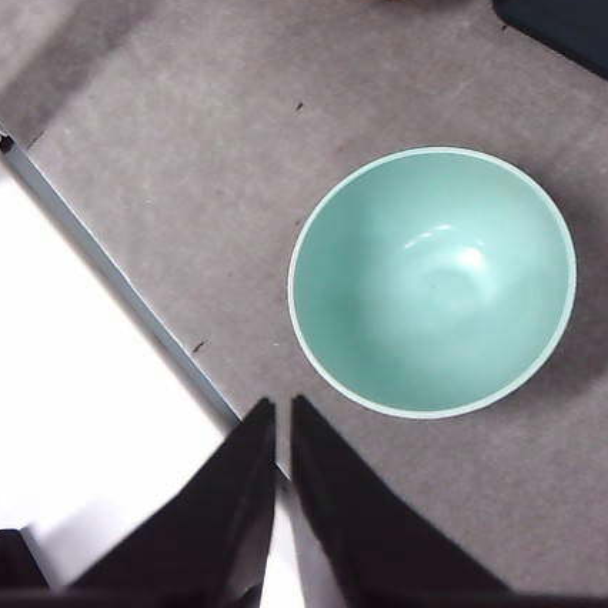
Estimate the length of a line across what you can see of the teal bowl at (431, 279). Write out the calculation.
True size ≈ 12.3 cm
Edge pixels: (289, 282), (574, 282)
Size in pixels = 574 − 289 = 285 px
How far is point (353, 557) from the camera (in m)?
0.072
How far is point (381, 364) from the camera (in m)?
0.308
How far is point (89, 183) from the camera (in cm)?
44.3
